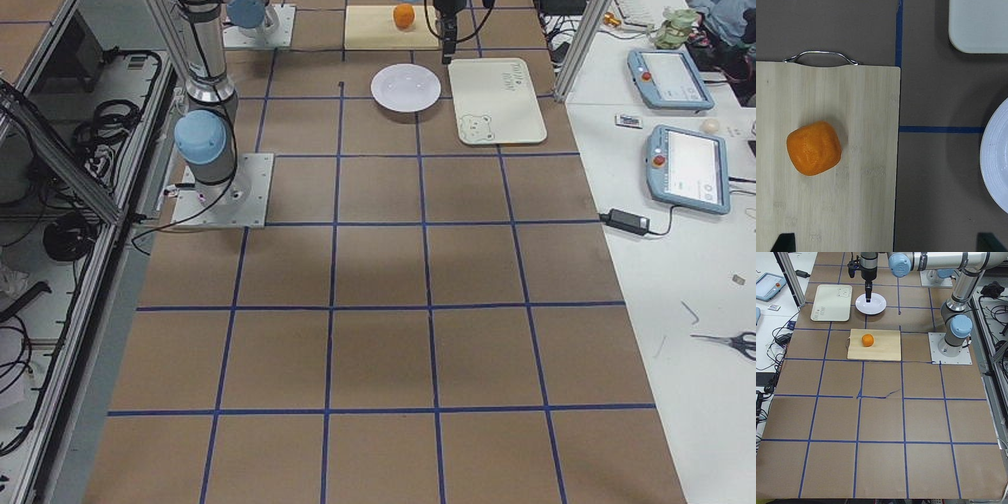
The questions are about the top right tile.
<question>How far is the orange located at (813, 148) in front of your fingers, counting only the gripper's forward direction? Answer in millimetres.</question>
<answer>230 millimetres</answer>
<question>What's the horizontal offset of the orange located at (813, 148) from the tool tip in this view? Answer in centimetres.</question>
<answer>Left: 7.5 centimetres</answer>
